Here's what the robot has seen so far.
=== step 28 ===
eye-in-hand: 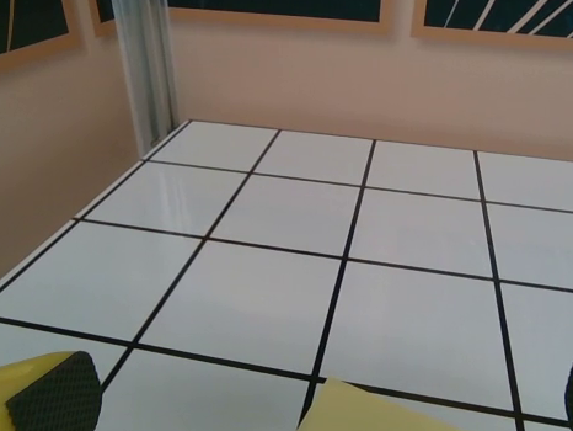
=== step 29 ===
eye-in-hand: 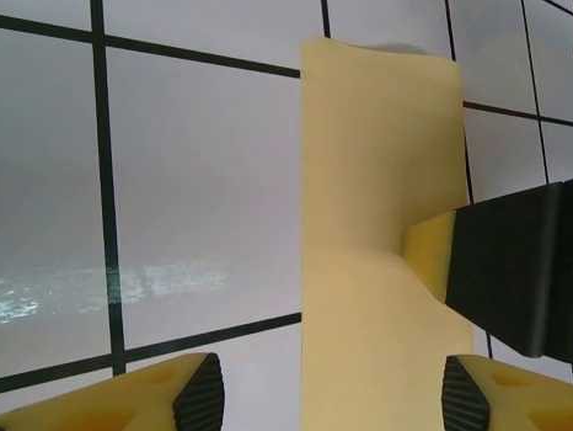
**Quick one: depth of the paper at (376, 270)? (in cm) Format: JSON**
{"estimate_cm": 22.0}

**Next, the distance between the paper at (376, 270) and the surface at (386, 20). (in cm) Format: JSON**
{"estimate_cm": 12.7}

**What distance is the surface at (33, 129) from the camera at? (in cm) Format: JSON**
{"estimate_cm": 14.4}

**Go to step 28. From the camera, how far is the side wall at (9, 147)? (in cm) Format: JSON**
{"estimate_cm": 36.2}

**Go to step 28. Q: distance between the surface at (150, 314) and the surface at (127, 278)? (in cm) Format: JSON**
{"estimate_cm": 3.9}

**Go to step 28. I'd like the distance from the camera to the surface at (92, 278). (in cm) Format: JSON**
{"estimate_cm": 31.8}

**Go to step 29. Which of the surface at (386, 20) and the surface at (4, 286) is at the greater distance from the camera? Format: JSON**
{"estimate": "surface at (386, 20)"}

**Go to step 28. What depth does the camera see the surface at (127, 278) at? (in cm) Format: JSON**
{"estimate_cm": 31.7}

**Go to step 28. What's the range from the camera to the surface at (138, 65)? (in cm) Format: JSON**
{"estimate_cm": 48.7}

